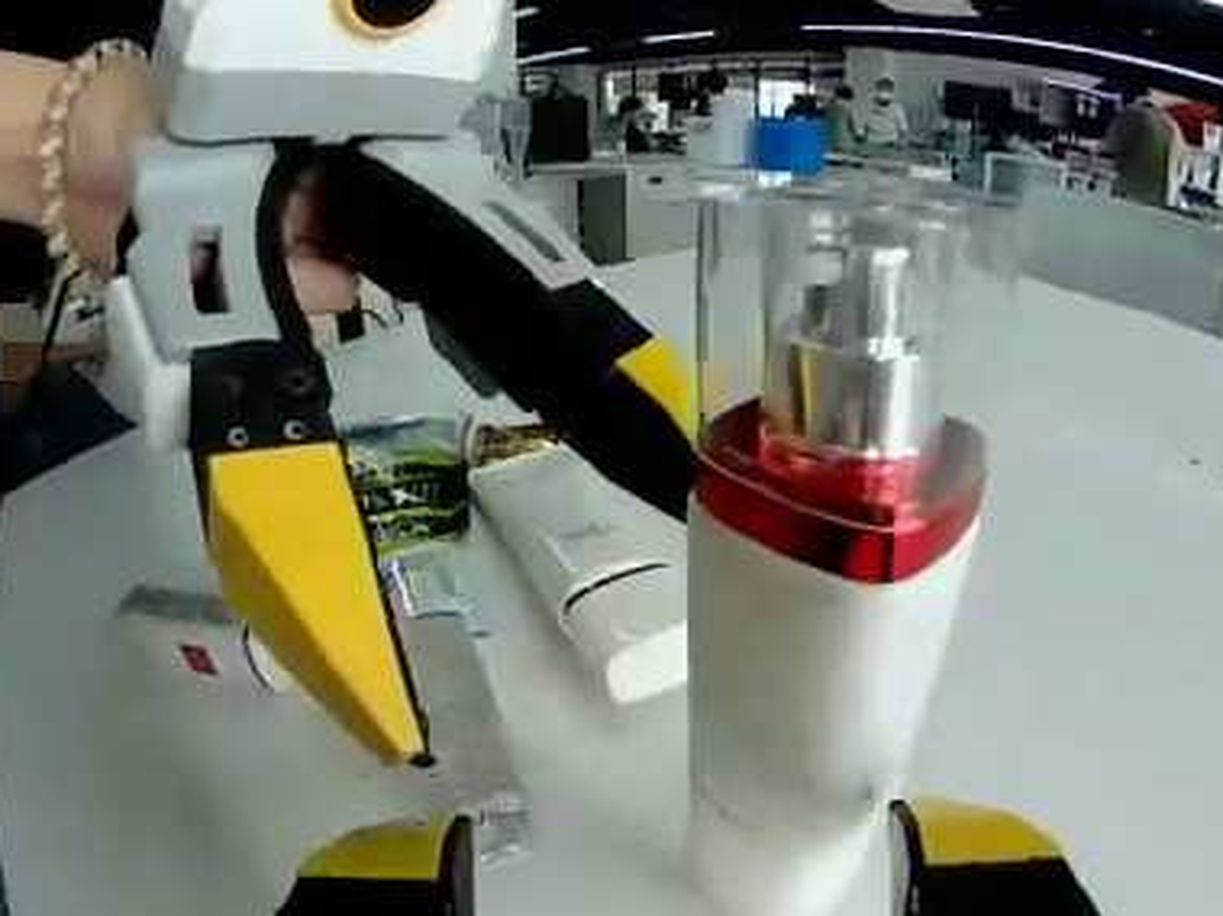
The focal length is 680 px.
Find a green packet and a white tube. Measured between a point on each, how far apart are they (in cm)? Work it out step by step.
Green packet: pixel (411, 491), depth ≈ 33.3 cm
White tube: pixel (611, 595), depth ≈ 22.2 cm
Offset in the image plane ≈ 12.3 cm
Depth offset = 33.3 − 22.2 = 11.1 cm
Distance = √(offset in the image plane² + depth offset²) = √(12.3² + 11.1²) = 16.6 cm
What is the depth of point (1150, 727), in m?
0.195
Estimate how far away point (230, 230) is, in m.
0.100
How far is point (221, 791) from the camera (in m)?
0.172
